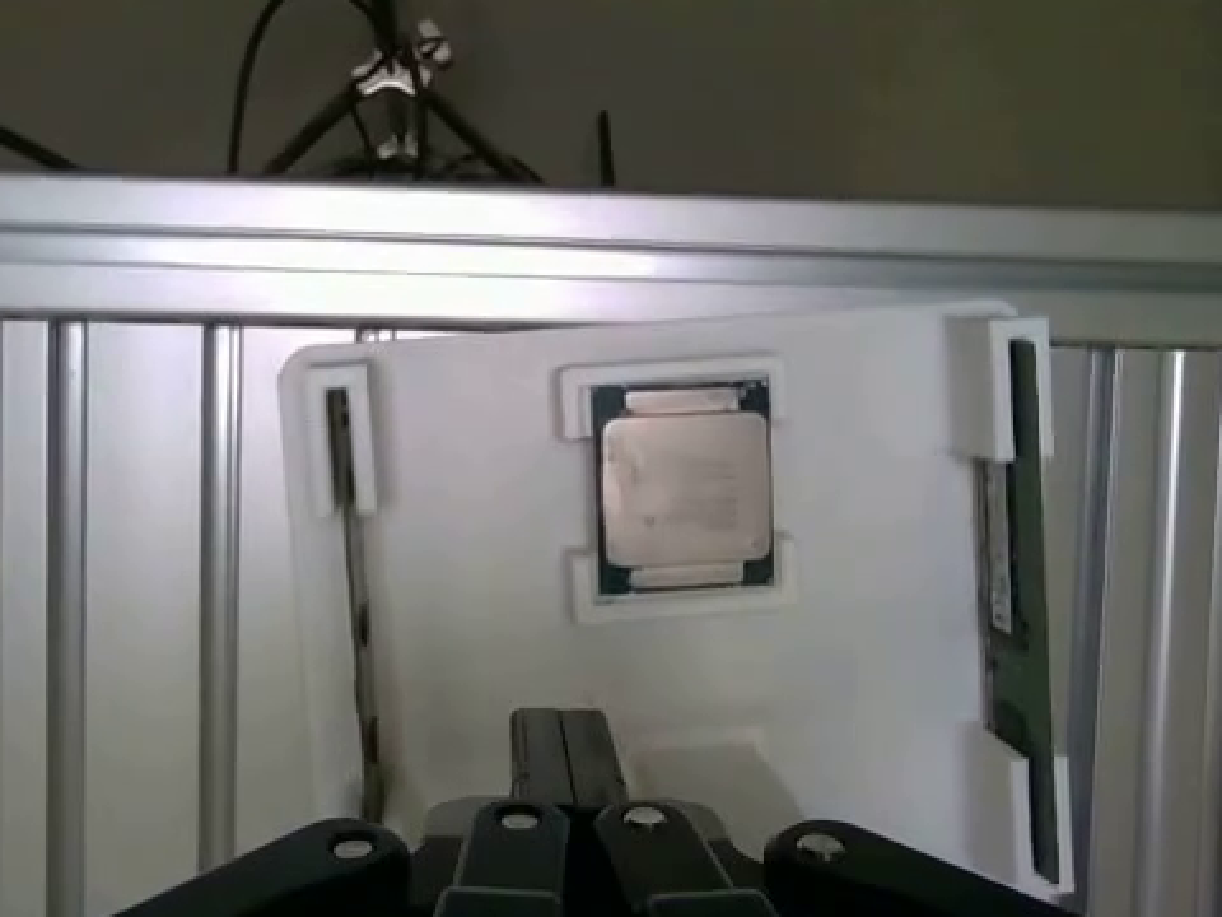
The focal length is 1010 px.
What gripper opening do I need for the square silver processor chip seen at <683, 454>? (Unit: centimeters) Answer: My estimate is 4 cm.
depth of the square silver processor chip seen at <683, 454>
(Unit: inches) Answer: Looks like 10 in.
